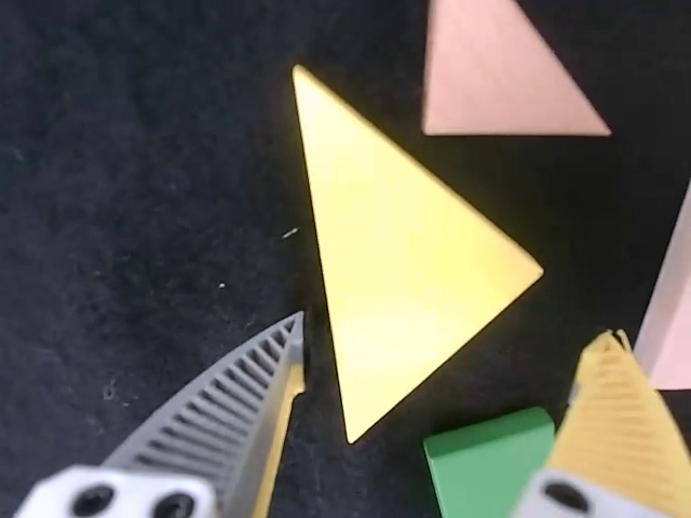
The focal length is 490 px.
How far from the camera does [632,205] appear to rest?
105mm

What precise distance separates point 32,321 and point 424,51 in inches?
4.12

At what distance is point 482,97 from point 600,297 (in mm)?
58

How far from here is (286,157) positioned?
9.7cm

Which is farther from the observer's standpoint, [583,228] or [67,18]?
[583,228]

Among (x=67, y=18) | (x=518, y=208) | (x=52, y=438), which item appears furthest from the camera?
(x=52, y=438)

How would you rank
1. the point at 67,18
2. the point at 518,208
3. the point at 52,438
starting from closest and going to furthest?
the point at 67,18 → the point at 518,208 → the point at 52,438

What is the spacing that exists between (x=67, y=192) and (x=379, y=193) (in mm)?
63

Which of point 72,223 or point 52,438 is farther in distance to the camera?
point 52,438

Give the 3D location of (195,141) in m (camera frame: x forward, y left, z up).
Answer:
(0.095, 0.027, 0.021)

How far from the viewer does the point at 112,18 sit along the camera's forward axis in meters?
0.08

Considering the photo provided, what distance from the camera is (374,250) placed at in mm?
104

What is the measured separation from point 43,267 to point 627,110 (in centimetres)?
12.4

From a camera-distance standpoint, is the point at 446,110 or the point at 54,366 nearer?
the point at 446,110

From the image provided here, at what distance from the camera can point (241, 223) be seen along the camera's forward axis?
10.4 centimetres

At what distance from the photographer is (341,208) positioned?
10.0cm

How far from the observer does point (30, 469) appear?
0.468ft

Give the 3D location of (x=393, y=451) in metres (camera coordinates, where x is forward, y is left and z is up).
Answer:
(0.140, -0.017, -0.057)

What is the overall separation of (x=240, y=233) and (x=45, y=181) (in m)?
0.04

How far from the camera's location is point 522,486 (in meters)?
0.13

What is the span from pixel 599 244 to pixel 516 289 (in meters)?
0.02

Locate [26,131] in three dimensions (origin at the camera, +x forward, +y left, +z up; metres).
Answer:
(0.093, 0.058, 0.023)

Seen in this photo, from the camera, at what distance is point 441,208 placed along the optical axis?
101 millimetres
